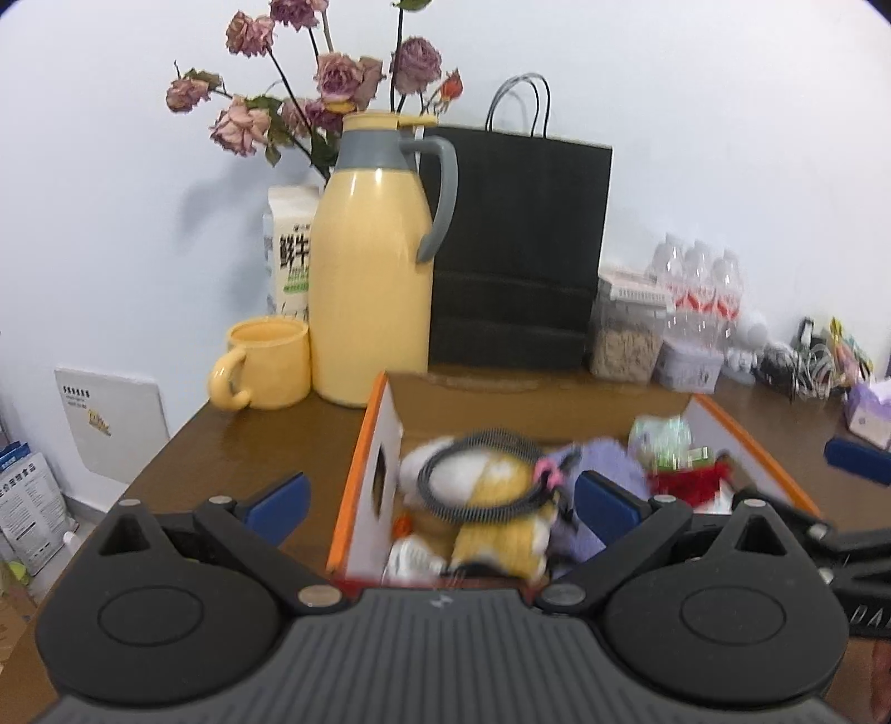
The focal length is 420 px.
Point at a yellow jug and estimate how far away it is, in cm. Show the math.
Position in the image: (371, 279)
Opposite edges: (310, 248), (432, 268)
Size in the image = √((432 - 310)² + (268 - 248)²) = 124 px
Physical size ≈ 12.8 cm
Distance = focal length · physical size / size in the image = 420 · 12.8 / 124 = 43.4 cm
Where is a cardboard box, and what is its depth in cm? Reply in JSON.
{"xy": [368, 446], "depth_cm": 26.3}
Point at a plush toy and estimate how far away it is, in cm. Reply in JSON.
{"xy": [501, 546], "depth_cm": 22.0}
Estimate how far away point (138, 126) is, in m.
0.533
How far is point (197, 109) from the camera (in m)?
0.532
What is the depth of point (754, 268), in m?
0.604
